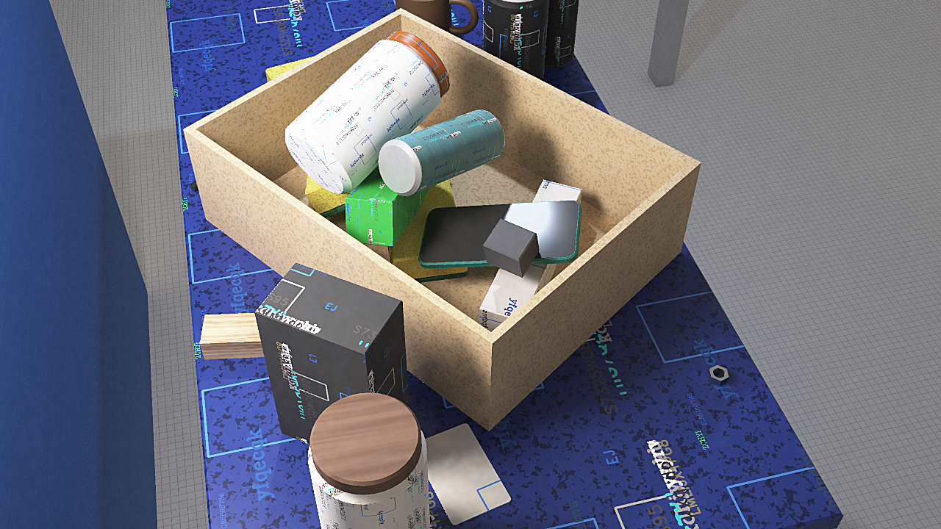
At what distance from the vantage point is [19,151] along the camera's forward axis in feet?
4.13

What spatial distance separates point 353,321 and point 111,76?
223.6 cm

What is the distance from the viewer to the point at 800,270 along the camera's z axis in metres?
2.21

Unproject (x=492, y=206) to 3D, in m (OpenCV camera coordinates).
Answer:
(0.022, -0.057, 0.969)

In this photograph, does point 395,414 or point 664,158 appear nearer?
point 395,414

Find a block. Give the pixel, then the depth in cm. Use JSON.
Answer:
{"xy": [511, 247], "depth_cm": 88.7}

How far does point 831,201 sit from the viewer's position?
2.37m

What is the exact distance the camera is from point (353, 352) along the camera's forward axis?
0.72 meters

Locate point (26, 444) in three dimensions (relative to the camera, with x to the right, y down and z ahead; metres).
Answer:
(-0.479, 0.195, 1.063)

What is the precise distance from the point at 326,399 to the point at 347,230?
0.626 feet

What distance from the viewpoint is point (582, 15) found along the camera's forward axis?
115.82 inches

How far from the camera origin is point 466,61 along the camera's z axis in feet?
3.52

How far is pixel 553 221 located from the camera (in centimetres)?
93.9

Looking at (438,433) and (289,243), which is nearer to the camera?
(438,433)

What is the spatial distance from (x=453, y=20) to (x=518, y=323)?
0.65 meters

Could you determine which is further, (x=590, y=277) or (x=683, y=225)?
(x=683, y=225)

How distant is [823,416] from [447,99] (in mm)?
1181

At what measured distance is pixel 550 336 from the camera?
33.80 inches

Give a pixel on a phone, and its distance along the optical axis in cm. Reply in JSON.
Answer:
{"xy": [474, 224], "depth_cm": 96.0}
